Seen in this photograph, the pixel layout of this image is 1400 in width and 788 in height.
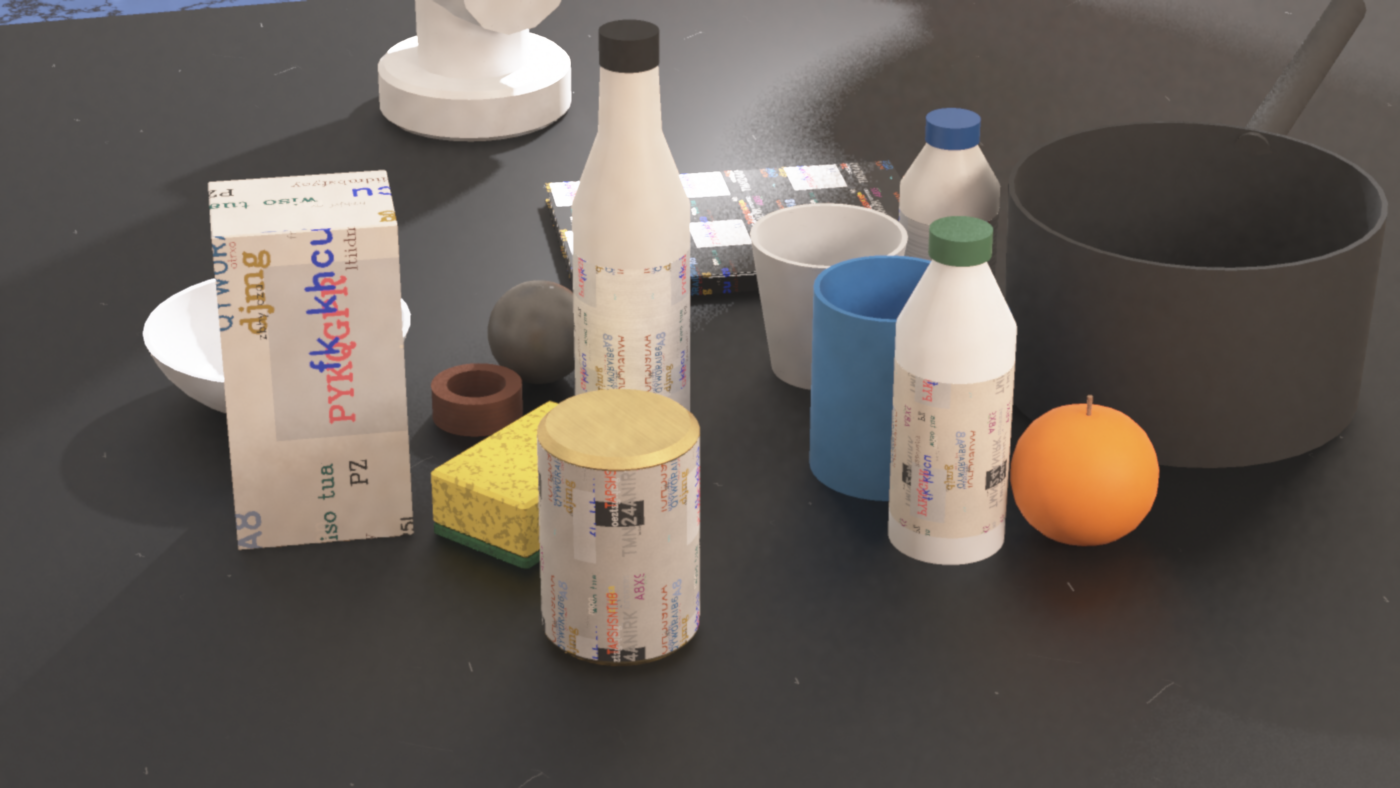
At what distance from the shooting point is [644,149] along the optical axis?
139.1 centimetres

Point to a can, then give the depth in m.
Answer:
[619, 526], 1.255 m

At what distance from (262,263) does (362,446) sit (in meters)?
0.11

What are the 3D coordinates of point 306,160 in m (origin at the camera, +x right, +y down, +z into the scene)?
(-0.256, -0.152, 1.826)

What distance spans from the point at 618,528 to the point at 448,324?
1.264 feet

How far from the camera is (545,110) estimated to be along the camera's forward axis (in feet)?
6.12

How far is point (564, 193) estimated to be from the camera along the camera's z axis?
174.9 centimetres

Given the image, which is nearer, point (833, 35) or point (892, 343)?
point (892, 343)

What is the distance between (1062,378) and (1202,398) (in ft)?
0.25

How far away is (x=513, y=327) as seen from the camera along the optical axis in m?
1.51

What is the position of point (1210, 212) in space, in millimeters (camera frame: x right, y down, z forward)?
(292, -104, 1600)

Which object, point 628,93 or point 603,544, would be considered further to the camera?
point 628,93

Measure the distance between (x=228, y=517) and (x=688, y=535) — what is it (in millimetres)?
270

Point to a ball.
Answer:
(534, 331)

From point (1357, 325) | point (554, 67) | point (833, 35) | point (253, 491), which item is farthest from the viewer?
point (833, 35)

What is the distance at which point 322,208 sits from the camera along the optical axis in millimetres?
1336

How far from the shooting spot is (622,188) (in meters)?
1.39

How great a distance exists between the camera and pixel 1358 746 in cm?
123.7

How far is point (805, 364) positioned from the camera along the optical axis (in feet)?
5.02
